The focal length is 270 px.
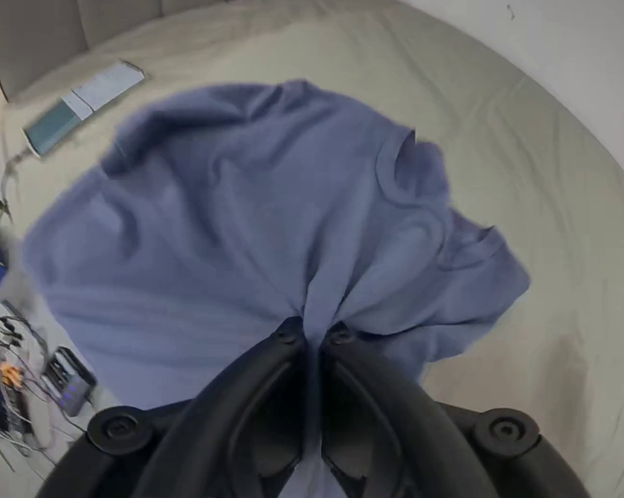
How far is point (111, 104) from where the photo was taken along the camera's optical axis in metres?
0.217

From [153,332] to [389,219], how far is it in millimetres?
175

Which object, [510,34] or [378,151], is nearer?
[378,151]

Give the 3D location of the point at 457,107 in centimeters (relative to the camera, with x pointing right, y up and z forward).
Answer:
(22.8, 21.3, 34.3)

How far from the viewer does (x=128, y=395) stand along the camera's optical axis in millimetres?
126

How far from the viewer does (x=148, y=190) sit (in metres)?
0.173

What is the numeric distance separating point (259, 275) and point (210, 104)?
0.147 metres

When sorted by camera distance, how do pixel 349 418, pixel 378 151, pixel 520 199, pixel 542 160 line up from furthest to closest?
1. pixel 542 160
2. pixel 520 199
3. pixel 378 151
4. pixel 349 418

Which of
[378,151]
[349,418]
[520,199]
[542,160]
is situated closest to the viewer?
[349,418]

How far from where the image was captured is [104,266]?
0.151 meters

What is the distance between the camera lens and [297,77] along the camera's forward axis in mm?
293

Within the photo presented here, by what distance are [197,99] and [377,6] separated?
738 millimetres

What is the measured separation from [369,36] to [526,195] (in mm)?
402

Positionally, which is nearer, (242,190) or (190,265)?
(190,265)

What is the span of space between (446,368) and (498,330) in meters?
0.068

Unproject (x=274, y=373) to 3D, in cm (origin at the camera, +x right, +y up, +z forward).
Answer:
(-1.1, -3.8, 7.6)

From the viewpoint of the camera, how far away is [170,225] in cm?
16.8

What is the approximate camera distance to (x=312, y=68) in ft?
1.010

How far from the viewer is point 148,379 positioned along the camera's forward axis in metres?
0.134

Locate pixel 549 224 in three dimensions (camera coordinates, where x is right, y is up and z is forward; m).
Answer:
(0.323, 0.018, 0.277)

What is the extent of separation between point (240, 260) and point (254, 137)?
0.347 feet

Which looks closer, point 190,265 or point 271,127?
point 190,265

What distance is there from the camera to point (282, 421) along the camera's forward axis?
79 mm
